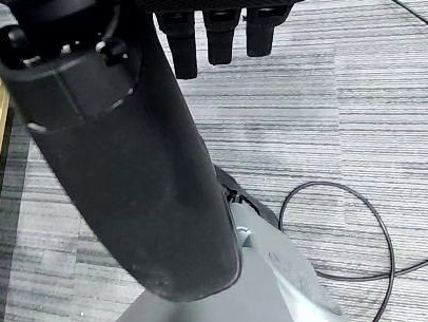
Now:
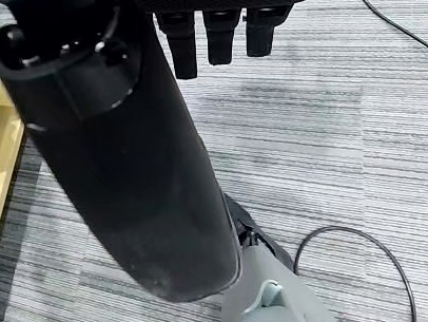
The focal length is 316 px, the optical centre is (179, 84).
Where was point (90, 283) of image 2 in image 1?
[86, 259]
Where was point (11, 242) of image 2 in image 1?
[5, 229]
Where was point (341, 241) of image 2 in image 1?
[321, 195]
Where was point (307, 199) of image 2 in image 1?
[288, 159]
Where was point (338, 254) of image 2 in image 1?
[320, 208]
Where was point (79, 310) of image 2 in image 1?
[79, 286]
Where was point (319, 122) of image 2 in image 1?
[296, 86]
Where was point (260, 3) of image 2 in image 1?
on the gripper
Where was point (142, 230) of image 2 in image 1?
on the gripper
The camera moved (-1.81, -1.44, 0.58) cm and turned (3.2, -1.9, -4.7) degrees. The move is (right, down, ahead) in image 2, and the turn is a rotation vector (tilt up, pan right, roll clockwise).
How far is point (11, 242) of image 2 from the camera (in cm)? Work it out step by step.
In image 1: (5, 229)
Lens distortion: small
With the camera's turn undone = (5, 229) rotated by (-3.2, 1.9, 4.7) degrees = (2, 233)
Shift in x = 2 − 11 = -9 px, too small to triangulate
Estimated depth ≈ 62.5 cm
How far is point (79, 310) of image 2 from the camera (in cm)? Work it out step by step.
In image 1: (79, 286)
Lens distortion: small
With the camera's turn undone = (79, 286) rotated by (-3.2, 1.9, 4.7) degrees = (70, 301)
Shift in x = 70 − 79 = -9 px, too small to triangulate
Estimated depth ≈ 55.1 cm
